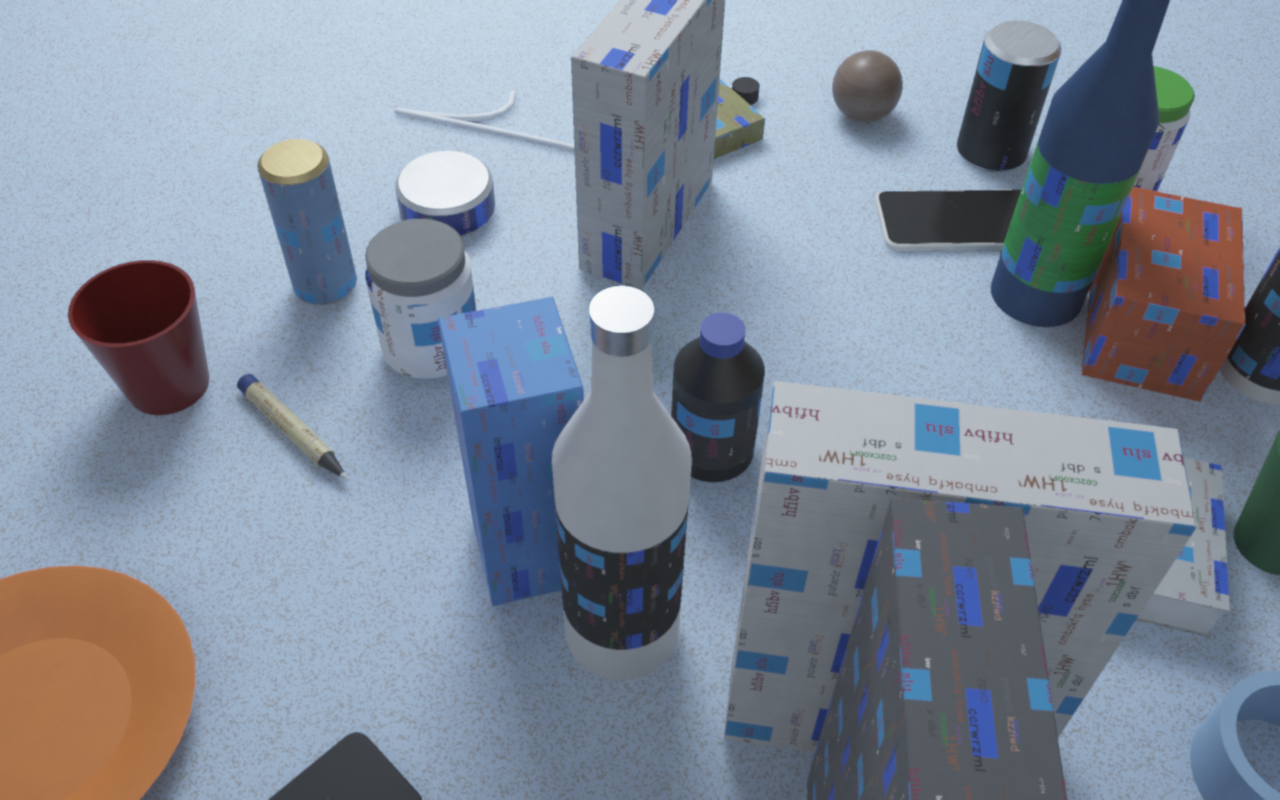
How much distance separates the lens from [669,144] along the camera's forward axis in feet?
3.060

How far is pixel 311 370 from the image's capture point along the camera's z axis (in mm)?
931

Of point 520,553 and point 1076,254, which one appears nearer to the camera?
point 520,553

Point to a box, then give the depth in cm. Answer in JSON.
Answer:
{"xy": [512, 435], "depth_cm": 66.6}

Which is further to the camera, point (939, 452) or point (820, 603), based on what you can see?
point (820, 603)

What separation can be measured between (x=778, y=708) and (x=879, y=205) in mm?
522

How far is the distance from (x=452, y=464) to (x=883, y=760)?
0.477 meters

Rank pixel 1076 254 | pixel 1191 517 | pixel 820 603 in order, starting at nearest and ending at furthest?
pixel 1191 517
pixel 820 603
pixel 1076 254

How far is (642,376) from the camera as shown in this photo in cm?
57.8

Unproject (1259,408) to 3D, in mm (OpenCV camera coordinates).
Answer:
(480, 7, 917)

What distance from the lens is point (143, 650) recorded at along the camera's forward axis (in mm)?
762

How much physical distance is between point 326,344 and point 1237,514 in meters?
0.700

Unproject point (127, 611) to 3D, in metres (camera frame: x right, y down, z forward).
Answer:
(-0.335, 0.138, 0.775)

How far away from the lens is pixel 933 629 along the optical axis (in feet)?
1.490

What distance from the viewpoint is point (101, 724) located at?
2.412ft

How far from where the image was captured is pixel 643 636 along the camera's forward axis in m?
0.725

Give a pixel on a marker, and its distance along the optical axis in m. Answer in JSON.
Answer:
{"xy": [290, 424], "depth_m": 0.877}

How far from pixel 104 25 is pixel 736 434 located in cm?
85.7

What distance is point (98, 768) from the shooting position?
71.7 cm
